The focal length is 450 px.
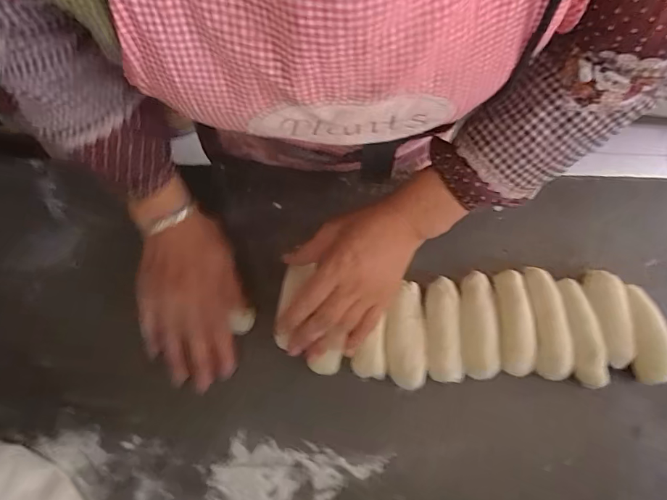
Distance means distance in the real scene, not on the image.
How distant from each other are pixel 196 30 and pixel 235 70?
2.6 cm

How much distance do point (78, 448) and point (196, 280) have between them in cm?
20.3

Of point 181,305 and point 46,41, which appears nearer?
point 46,41

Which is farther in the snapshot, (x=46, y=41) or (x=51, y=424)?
(x=51, y=424)

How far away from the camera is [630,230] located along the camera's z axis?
539 mm

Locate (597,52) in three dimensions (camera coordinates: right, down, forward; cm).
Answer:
(18.8, -14.1, 32.3)

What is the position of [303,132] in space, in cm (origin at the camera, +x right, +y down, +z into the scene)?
(-2.1, -8.1, 31.0)

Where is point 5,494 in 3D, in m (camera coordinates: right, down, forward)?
(-0.294, 0.219, 0.405)

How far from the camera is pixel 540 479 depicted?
0.45 meters

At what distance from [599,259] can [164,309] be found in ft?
1.61

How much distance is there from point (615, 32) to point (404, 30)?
17.8 centimetres

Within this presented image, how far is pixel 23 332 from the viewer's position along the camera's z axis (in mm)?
498

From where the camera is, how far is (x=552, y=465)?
450mm

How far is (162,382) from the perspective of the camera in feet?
1.56

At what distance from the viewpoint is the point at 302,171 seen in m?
0.56

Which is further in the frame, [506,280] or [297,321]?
[506,280]

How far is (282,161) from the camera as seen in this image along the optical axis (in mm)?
523

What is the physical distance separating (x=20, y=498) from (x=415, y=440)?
372mm

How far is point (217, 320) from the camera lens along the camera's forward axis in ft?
1.53

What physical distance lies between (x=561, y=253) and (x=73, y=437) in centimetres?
56.0

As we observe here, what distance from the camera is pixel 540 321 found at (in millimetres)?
470
